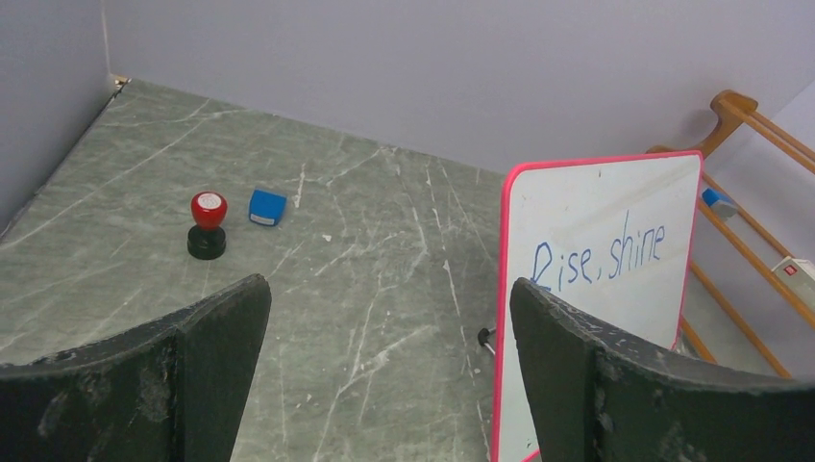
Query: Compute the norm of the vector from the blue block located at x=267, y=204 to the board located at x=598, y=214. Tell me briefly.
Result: Somewhere around 39.4 cm.
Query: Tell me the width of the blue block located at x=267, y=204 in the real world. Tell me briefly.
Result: Just about 4.4 cm.
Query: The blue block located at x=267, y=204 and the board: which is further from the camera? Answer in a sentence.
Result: The farther one is the blue block.
